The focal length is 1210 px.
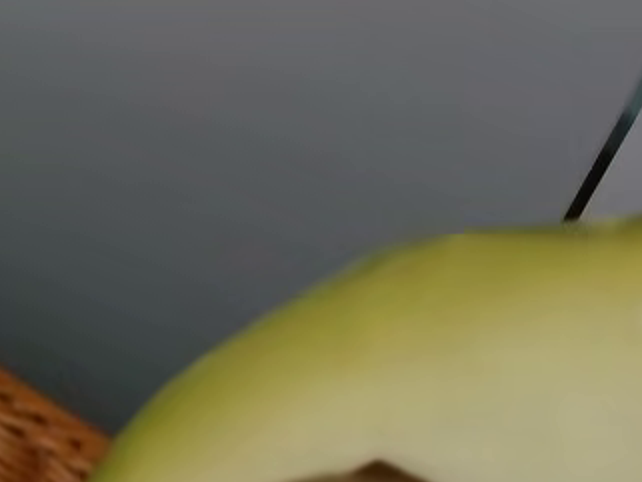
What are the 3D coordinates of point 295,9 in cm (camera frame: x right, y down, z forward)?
(-1.0, -8.6, 46.2)

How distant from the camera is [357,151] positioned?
0.489 metres

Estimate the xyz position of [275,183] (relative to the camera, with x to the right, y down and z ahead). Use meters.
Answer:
(-0.020, -0.025, 0.524)

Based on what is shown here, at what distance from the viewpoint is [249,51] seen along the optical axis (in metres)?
0.487

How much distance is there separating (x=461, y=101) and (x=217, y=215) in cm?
15.3

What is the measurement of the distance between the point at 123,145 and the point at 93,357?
180mm

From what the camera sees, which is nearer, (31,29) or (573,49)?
(573,49)

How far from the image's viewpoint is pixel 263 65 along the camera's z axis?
1.599ft

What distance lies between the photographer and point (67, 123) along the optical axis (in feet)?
1.876

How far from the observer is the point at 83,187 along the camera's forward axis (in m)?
0.598

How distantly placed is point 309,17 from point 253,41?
31 millimetres

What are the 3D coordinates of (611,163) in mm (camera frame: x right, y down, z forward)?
(102, -27, 431)

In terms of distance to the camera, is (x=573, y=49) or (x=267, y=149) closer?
(x=573, y=49)

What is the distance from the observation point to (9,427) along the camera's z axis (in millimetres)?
385

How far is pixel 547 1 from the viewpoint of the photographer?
40.5cm

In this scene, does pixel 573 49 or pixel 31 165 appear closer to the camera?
pixel 573 49

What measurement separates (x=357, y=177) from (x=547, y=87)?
0.099m

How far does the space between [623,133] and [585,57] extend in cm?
3.0

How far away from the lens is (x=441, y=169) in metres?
0.472

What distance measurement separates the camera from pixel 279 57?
18.94 inches

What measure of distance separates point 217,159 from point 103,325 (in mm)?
175
